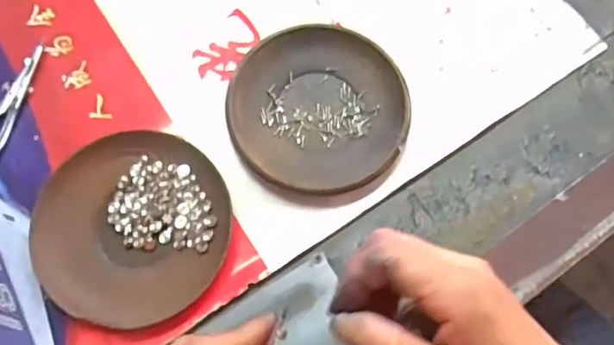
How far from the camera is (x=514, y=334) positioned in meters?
0.24

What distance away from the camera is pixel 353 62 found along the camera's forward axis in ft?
1.20

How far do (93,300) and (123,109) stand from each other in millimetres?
125

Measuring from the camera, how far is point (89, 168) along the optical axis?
343mm

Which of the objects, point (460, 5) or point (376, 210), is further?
point (460, 5)

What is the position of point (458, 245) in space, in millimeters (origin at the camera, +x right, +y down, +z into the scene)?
(94, 45, 342)

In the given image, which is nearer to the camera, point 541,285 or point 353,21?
point 541,285

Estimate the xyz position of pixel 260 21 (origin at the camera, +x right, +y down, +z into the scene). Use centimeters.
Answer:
(-3.3, -10.5, 38.5)

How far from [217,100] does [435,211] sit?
0.16m

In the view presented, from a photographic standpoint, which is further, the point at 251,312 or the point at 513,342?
the point at 251,312

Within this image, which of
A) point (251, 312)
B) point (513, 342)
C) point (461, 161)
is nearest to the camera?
point (513, 342)

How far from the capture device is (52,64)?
14.62 inches

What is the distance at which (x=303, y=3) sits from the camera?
0.39m

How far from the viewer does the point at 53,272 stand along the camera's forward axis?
0.32 metres

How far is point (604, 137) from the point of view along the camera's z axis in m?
0.37

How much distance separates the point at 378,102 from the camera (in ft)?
1.18

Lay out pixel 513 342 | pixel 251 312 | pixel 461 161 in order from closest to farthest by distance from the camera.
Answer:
pixel 513 342
pixel 251 312
pixel 461 161

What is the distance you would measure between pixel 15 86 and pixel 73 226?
10.7cm

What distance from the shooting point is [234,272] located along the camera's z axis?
32.9 cm

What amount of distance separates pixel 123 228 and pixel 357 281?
0.16m

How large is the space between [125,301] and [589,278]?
891 mm

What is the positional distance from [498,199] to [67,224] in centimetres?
26.7

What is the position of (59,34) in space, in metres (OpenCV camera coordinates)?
(-0.169, -0.095, 0.378)
